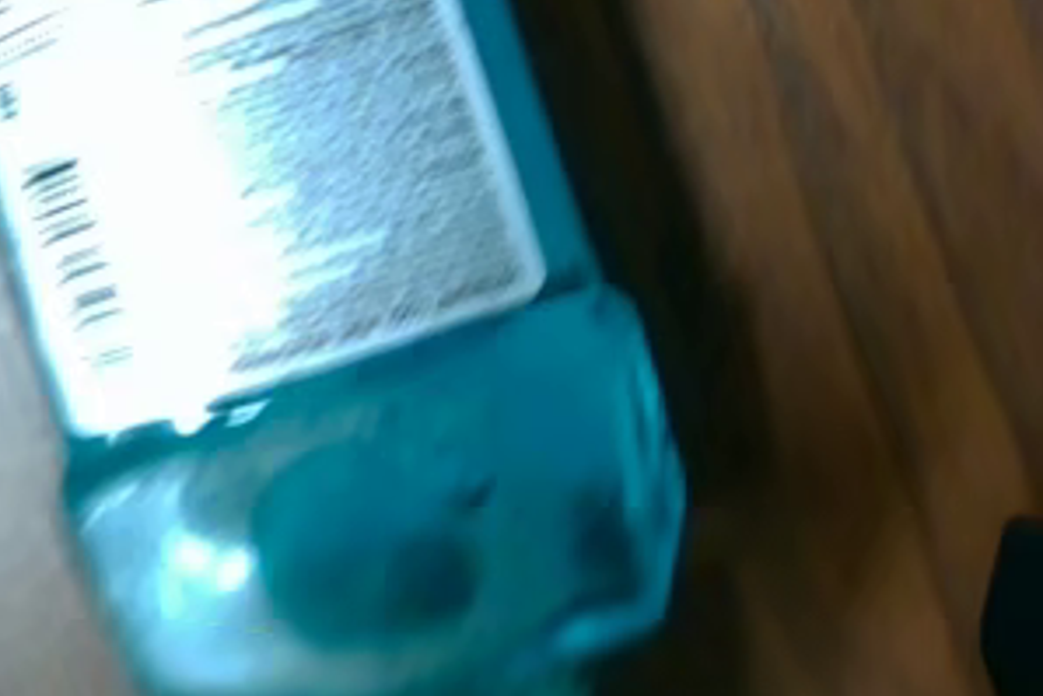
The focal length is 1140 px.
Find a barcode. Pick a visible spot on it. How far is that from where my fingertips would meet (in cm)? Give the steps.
Where the fingertips would meet: pixel (372, 653), depth ≈ 9.5 cm
Barcode: pixel (71, 243), depth ≈ 12.7 cm
Ahead = object depth − fingertip depth = 12.7 − 9.5 = 3.2 cm
Right of the fingertips ≈ -3.4 cm
Down from the fingertips ≈ -3.4 cm
Total distance = √(ahead² + right² + down²) = √(3.2² + (-3.4)² + (-3.4)²) = 5.8 cm
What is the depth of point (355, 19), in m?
0.122
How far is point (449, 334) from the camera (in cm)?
12.1
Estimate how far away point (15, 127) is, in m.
0.128
